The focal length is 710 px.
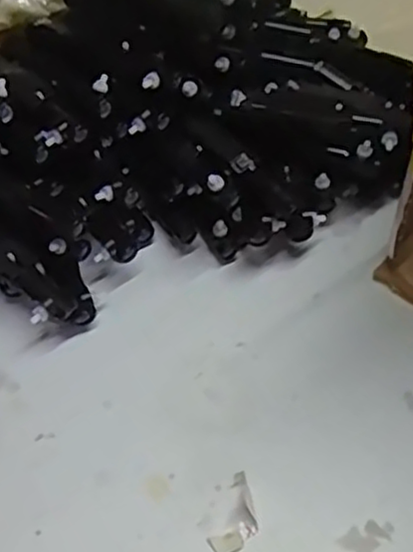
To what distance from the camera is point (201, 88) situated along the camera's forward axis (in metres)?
0.468

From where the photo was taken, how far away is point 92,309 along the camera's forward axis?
44.6cm

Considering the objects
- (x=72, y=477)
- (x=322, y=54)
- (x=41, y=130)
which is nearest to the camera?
(x=72, y=477)

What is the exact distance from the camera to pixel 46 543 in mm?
371

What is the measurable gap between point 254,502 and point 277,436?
0.135ft

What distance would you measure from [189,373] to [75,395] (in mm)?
71

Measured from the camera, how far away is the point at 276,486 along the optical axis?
0.394 m

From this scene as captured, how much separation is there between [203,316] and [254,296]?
3.7cm

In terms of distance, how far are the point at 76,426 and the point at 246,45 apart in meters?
0.290

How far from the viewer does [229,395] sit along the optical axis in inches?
16.87

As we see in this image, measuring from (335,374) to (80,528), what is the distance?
0.175m

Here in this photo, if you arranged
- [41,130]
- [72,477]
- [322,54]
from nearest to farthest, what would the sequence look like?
[72,477], [41,130], [322,54]

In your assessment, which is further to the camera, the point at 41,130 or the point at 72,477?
the point at 41,130

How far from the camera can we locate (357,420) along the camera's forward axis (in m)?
0.420

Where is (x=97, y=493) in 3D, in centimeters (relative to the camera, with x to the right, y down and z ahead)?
(-6.0, 11.9, 38.7)

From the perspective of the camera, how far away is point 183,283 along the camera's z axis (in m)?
0.480

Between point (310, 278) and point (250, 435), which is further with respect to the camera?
point (310, 278)

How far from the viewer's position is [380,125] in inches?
18.26

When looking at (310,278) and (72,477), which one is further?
(310,278)

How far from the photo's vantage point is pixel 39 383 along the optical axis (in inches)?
16.88

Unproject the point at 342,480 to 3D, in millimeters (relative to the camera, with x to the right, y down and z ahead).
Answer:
(74, 112, 399)

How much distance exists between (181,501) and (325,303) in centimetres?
16.1

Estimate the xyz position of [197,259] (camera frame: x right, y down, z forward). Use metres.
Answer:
(-0.007, -0.011, 0.490)
